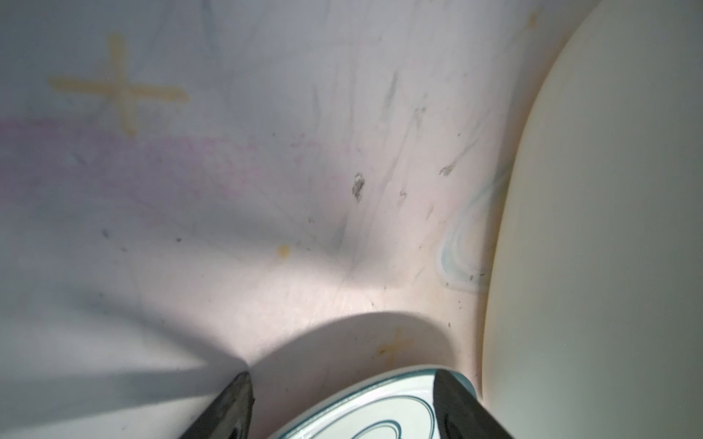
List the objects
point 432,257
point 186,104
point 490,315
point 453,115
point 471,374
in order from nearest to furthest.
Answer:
point 186,104, point 453,115, point 432,257, point 490,315, point 471,374

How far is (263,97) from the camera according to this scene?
6.7 cm

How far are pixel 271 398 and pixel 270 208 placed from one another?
78 millimetres

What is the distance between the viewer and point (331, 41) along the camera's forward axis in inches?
2.71

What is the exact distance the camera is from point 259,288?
0.281 ft

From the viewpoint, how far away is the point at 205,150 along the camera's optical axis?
6.6 cm

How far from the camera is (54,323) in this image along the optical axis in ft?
0.212

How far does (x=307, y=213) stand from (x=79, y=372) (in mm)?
79

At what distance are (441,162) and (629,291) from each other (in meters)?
0.068

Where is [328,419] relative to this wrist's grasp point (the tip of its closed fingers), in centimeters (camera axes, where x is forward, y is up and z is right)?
(0.7, -1.8, -0.5)

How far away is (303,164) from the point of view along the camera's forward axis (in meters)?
0.078

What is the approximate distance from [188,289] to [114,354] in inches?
1.07

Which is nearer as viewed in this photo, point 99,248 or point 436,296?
point 99,248

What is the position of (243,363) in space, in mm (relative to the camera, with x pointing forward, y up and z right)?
(94, -44, -37)

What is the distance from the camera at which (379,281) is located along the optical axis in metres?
0.108

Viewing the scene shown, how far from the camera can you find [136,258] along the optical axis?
6.8cm

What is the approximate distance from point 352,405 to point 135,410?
0.078 m

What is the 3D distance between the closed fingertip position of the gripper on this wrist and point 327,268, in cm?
4.1

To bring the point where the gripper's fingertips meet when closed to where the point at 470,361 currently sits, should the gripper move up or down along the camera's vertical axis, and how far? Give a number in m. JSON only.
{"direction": "down", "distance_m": 0.028}

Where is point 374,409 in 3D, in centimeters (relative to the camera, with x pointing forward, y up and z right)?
(12.9, -8.3, 1.7)

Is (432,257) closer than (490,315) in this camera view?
Yes

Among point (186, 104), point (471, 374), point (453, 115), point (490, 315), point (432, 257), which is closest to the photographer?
point (186, 104)

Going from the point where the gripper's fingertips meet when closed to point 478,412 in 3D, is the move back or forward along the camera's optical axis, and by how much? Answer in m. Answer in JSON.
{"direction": "back", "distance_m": 0.023}

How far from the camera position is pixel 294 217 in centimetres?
8.2

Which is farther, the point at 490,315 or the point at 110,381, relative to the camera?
the point at 490,315

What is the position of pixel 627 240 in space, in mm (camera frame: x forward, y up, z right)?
(71, 0, 83)

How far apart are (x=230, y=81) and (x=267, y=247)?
4.5 cm
